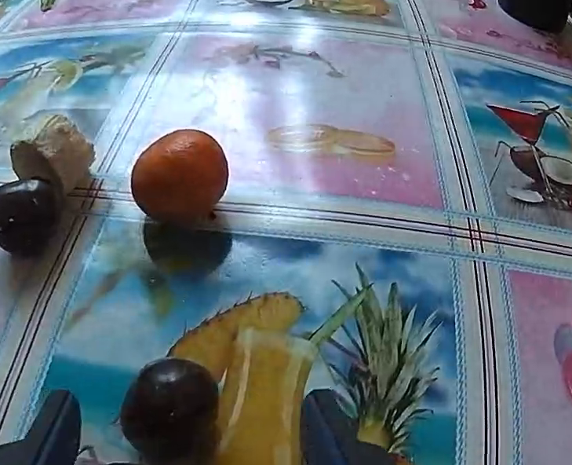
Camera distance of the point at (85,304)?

14.6 cm

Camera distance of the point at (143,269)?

15.6 cm

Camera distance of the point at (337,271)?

15.9 cm

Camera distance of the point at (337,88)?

22.8 cm

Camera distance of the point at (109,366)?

13.2 cm

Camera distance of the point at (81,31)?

27.2 cm

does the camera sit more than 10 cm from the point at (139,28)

yep

